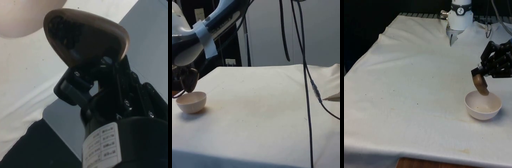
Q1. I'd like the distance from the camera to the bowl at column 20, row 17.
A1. 10.8 inches

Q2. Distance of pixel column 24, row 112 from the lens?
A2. 30.3 inches

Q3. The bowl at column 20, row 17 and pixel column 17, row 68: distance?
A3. 8.3 inches

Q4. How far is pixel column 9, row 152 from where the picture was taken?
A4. 49.9 inches

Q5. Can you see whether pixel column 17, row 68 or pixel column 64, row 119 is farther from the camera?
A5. Pixel column 64, row 119

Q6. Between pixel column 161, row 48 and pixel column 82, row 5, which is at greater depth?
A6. Pixel column 161, row 48

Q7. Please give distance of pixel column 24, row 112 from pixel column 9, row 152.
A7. 24.6 inches

